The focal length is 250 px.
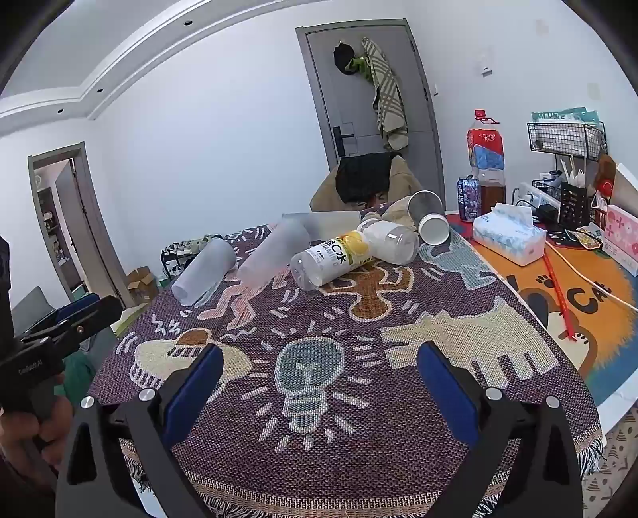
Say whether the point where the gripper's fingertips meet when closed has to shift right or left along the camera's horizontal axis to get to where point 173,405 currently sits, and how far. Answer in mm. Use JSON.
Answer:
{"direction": "left", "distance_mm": 48}

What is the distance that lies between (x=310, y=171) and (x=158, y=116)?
154.6 cm

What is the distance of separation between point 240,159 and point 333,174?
3.261 ft

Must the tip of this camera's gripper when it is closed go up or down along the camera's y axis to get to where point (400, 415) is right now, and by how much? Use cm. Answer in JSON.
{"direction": "down", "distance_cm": 8.8}

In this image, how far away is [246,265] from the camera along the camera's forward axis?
1.376 feet

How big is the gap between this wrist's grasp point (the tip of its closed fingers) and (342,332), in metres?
0.17

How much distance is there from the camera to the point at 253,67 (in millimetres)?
1354

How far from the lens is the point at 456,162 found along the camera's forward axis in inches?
54.09

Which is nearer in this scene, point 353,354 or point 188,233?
point 353,354

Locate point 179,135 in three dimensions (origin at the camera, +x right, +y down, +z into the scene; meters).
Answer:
(-1.209, -1.191, 1.624)

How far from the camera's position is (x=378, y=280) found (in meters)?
0.38

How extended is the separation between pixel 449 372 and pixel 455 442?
0.429 ft

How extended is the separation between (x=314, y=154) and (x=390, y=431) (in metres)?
1.85

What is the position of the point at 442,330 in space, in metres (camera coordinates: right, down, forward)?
(0.142, 0.067, 0.251)

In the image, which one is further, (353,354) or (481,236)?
(481,236)

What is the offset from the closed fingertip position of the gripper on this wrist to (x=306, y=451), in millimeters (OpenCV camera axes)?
(-11, 115, 38)

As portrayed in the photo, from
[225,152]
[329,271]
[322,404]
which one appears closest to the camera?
[322,404]

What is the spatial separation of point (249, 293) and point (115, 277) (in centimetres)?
283.8

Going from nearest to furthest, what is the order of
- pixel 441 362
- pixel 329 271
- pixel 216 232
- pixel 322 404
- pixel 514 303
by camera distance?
1. pixel 441 362
2. pixel 322 404
3. pixel 514 303
4. pixel 329 271
5. pixel 216 232

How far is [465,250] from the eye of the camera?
0.39 meters

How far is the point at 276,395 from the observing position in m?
0.23

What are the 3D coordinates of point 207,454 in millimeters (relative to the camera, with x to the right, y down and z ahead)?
(-105, 173, 167)

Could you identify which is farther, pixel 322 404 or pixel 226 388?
pixel 226 388

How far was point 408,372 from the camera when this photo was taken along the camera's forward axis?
0.22 metres

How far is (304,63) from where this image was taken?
133.5 cm

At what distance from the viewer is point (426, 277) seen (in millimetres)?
358

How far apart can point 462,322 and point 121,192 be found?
9.578ft
